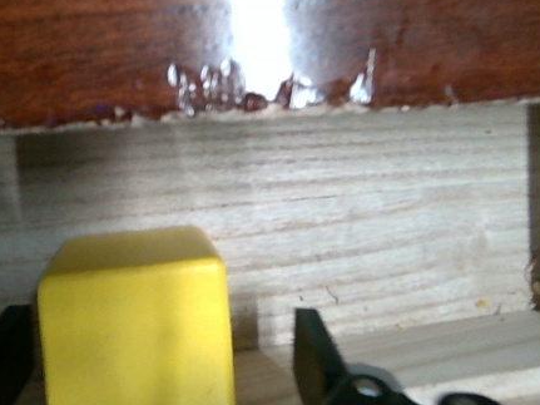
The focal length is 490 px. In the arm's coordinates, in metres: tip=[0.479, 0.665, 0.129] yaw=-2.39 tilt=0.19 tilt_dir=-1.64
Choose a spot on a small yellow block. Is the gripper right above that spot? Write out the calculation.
Small yellow block: pixel (135, 335)
Going straight down, the gripper lands at: (167, 323)
Offset right in the picture ≈ -0.012 m
Offset up in the picture ≈ 0.011 m (measured parallel to the ground, though from here the point appears below the landing spot)
Picture right, in the arm's axes = (cos(yaw), sin(yaw)) = (cos(-2.39), sin(-2.39)) = (-0.731, -0.683)
Picture up, in the arm's axes = (-sin(yaw), cos(yaw)) = (0.683, -0.731)
Move = offset right · picture right + offset up · picture up = -0.012 · (-0.731, -0.683) + 0.011 · (0.683, -0.731) = (0.016, 0.000) m
Goal = tip + move = (0.479, 0.665) + (0.016, 0.000) = (0.495, 0.665) m
Length of the move = √(0.016² + 0.000²) = 0.016 m
Lined up (within 0.02 m)? 0.016 < 0.02, so yes
